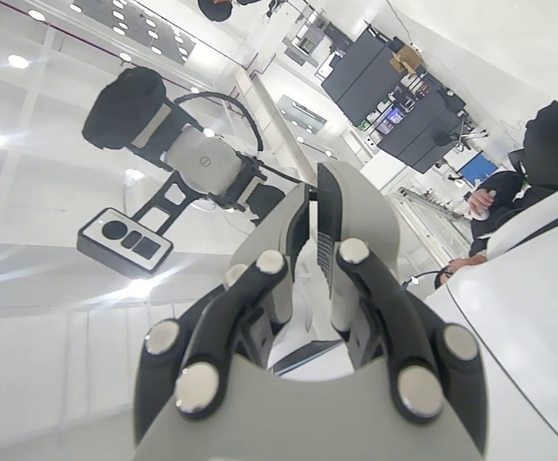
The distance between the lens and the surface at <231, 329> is 3 inches.
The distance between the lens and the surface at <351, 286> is 3 inches.
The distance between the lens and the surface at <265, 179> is 10 inches.
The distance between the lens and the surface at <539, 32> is 6 inches.
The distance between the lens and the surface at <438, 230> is 239 inches.
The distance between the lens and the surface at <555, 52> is 7 inches.
